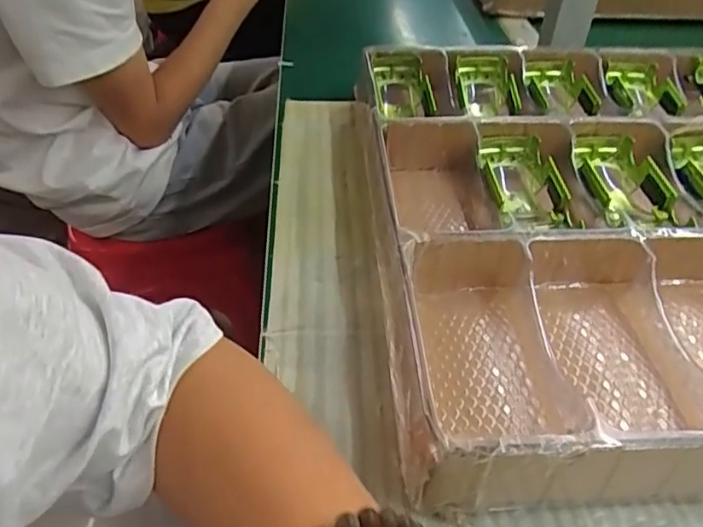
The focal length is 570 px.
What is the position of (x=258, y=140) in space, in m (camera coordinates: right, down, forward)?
(-0.128, -0.169, 0.783)

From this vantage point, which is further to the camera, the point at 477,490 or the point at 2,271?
the point at 477,490

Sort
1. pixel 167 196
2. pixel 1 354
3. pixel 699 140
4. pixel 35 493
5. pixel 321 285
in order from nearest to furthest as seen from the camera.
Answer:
pixel 1 354 → pixel 35 493 → pixel 321 285 → pixel 699 140 → pixel 167 196

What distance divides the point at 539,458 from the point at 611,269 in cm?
18.3

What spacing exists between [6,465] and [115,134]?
60.2 centimetres

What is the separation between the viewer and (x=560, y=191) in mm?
425

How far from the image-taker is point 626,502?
29.4 centimetres

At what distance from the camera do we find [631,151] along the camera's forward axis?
0.483 metres

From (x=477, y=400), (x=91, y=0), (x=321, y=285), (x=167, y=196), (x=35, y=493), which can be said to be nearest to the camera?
(x=35, y=493)

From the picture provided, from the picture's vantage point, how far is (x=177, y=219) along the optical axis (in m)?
0.823

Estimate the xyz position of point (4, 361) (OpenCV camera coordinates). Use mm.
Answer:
(-121, 34, 200)

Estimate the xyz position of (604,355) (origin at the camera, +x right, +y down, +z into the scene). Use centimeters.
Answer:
(15.5, 5.6, 35.1)

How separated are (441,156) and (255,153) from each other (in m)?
0.363

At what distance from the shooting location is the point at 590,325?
0.368 m

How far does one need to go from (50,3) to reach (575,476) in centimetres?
60.0

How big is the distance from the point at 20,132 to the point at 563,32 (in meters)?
0.625

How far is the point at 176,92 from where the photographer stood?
781 mm

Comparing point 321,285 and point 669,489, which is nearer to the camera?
point 669,489

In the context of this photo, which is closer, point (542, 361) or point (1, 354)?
point (1, 354)

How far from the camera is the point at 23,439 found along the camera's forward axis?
20.9cm

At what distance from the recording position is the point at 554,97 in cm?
59.2

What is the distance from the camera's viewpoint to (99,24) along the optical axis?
1.904 ft

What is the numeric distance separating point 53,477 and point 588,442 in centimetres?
23.5
